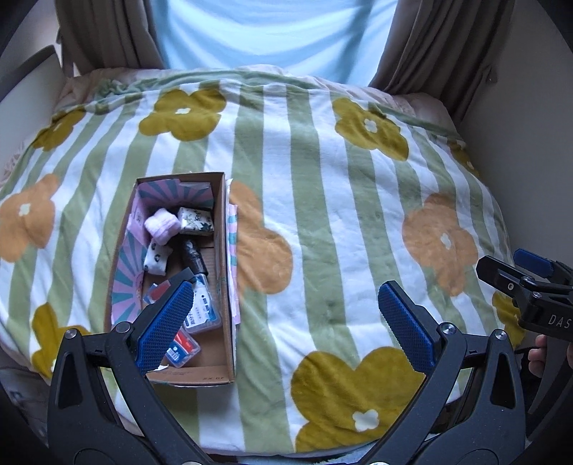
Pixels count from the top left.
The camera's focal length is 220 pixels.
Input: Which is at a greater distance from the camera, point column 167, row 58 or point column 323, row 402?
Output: Point column 167, row 58.
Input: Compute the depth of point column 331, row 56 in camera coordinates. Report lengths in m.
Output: 0.847 m.
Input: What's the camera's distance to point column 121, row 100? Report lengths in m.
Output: 0.532 m.
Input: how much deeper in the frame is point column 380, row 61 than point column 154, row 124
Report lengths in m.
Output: 0.239 m.
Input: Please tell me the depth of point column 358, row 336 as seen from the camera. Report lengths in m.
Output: 0.333 m.
